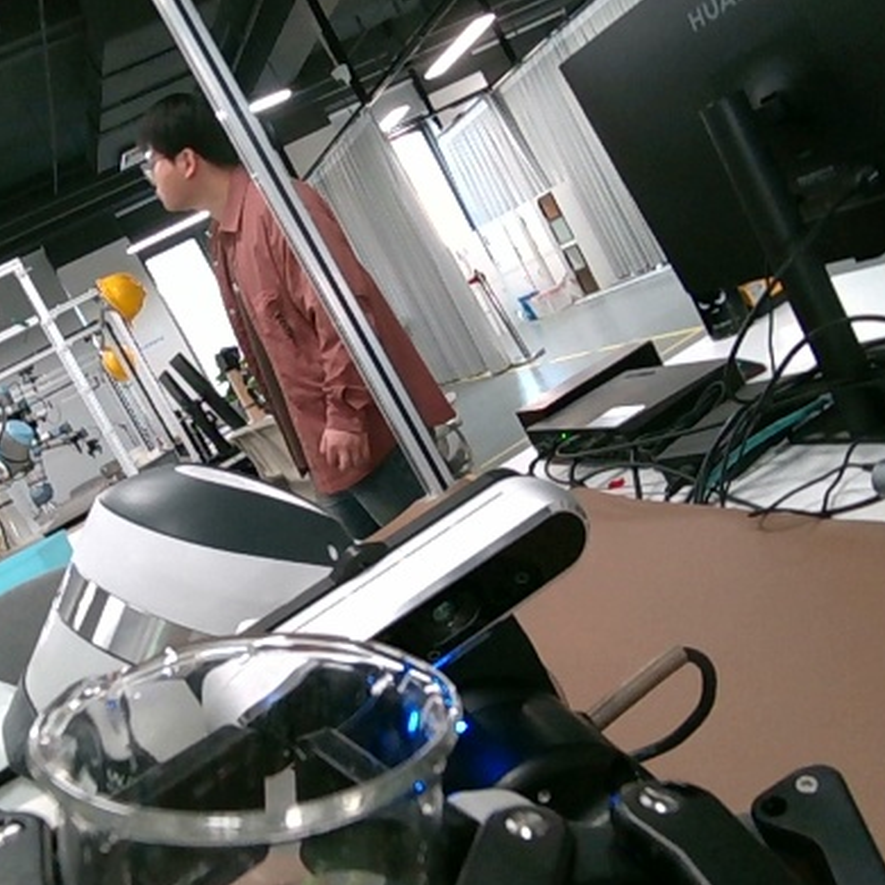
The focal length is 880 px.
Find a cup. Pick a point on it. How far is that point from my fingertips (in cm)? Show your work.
Where the fingertips would meet: pixel (285, 740), depth: about 16.4 cm
Cup: pixel (250, 793), depth: about 12.8 cm
Ahead = object depth - fingertip depth = 12.8 - 16.4 = -3.6 cm
Right of the fingertips: about -0.3 cm
Down from the fingertips: about -0.5 cm
Distance = sqrt(ahead^2 + right^2 + down^2) = sqrt((-3.6)^2 + (-0.3)^2 + (-0.5)^2) = 3.6 cm
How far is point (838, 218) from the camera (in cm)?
80.3
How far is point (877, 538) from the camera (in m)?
0.605
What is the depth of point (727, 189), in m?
0.900
